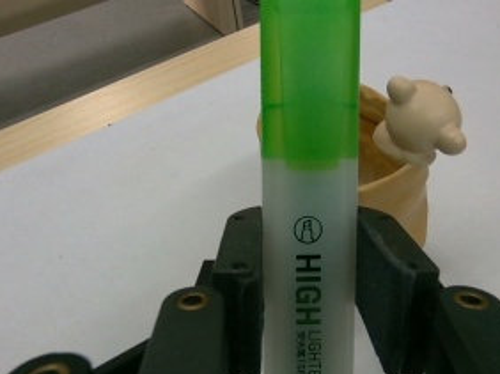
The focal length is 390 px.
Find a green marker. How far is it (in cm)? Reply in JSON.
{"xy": [309, 27], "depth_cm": 8.0}
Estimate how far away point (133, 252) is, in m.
0.234
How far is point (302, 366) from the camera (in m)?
0.091
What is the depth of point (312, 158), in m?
0.085
